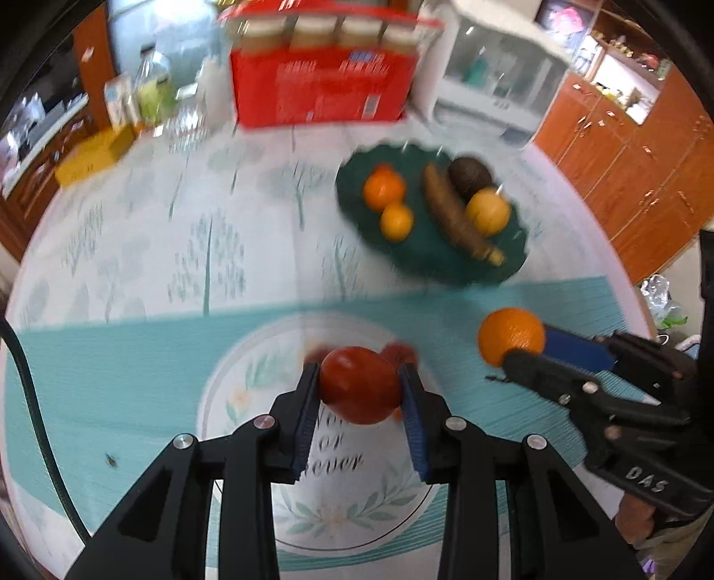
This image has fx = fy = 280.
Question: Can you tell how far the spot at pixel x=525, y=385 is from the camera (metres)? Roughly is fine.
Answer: 0.11 m

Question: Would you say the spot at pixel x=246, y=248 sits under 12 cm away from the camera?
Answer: no

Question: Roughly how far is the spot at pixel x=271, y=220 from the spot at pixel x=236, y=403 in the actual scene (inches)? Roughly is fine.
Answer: 7 in

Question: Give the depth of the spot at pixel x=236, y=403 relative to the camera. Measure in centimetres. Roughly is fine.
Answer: 19 cm

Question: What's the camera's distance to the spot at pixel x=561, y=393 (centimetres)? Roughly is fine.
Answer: 9 cm

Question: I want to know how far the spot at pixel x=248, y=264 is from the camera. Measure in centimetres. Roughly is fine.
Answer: 25 cm

